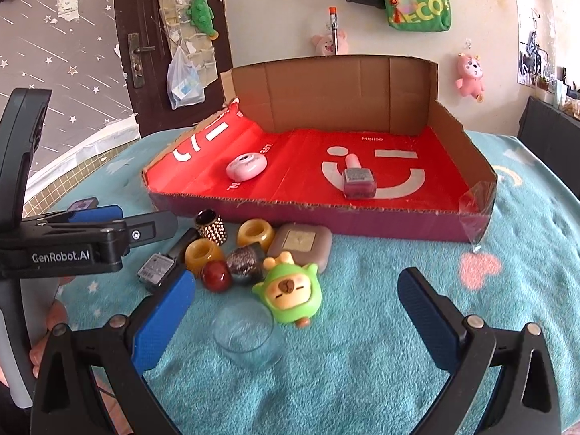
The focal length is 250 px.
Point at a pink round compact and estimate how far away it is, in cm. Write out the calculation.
Location: (246, 166)
Edge pixels: (228, 176), (265, 157)
Size in pixels = √((265 − 228)² + (176 − 157)²) = 42 px
Physical size ≈ 5.4 cm
Depth = focal length × physical size ÷ size in pixels = 250 × 5.4 ÷ 42 = 32.1 cm
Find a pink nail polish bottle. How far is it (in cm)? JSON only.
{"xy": [360, 186], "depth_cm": 24.9}
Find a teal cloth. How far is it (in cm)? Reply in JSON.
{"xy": [358, 375], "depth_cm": 11.7}
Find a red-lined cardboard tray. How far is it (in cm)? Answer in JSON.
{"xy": [305, 113], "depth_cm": 42.1}
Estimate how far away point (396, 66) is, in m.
0.33
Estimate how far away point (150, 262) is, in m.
0.19
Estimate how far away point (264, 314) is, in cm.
16.1
